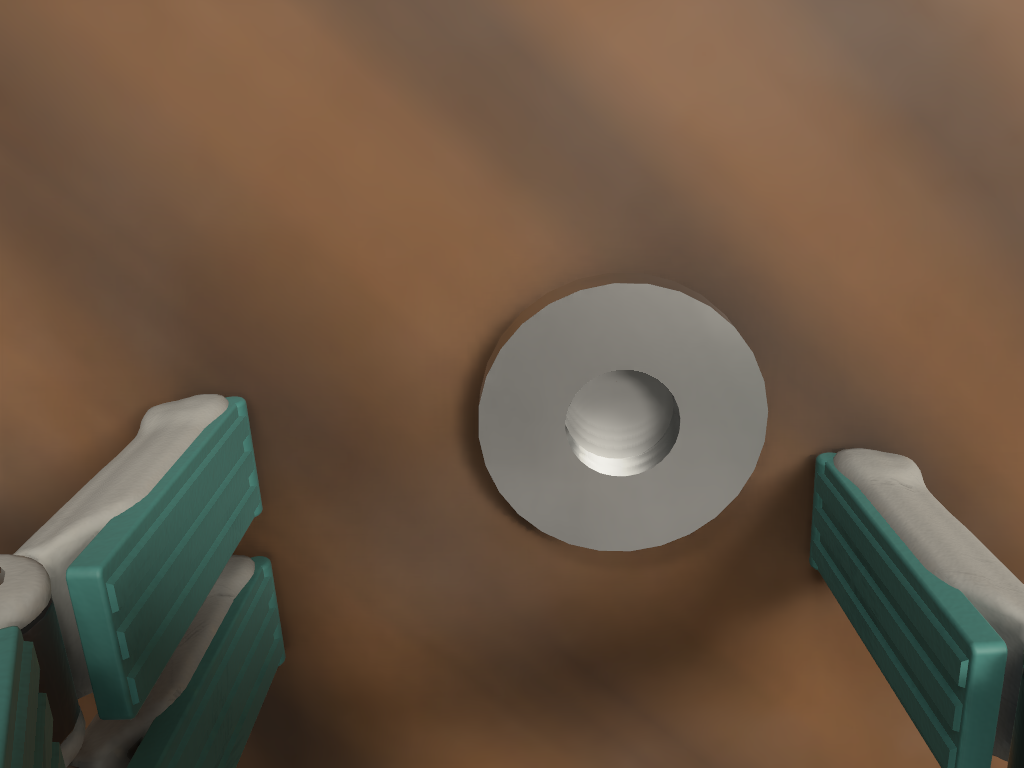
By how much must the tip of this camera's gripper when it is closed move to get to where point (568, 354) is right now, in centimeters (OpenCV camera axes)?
(0.4, -2.9, -0.2)

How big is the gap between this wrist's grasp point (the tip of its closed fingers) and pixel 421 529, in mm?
22

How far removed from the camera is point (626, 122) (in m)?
0.124

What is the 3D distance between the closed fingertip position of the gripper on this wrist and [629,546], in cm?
1.5

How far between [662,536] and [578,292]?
0.038 m

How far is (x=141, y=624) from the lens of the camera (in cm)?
9.8

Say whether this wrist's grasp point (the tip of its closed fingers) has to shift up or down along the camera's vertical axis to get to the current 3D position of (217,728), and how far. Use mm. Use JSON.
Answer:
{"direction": "down", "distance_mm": 18}

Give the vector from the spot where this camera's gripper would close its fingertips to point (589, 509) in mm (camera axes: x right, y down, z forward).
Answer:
(7, -7, 6)

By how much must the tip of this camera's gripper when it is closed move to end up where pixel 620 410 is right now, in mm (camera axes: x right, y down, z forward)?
(12, -21, 7)

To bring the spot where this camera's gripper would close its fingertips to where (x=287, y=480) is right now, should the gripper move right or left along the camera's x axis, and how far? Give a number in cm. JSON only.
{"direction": "left", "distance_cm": 3.7}

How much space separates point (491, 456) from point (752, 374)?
38mm

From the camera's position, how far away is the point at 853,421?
0.138m

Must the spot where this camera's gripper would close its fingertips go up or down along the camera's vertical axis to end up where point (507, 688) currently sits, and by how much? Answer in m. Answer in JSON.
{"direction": "down", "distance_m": 0.024}

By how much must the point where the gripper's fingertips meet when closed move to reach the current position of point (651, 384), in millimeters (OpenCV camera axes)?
(16, -25, 5)

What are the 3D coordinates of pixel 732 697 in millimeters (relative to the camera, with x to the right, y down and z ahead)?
(36, 51, 154)

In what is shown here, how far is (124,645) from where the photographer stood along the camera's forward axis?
0.095 meters

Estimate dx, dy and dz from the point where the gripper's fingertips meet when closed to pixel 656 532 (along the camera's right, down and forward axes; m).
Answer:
(0.017, -0.003, 0.007)

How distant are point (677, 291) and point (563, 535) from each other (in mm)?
39

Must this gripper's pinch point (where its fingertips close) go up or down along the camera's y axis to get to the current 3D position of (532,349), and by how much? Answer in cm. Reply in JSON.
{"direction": "up", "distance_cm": 2.9}

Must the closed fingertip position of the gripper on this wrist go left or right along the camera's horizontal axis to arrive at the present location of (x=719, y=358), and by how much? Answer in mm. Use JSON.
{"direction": "right", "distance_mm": 24}
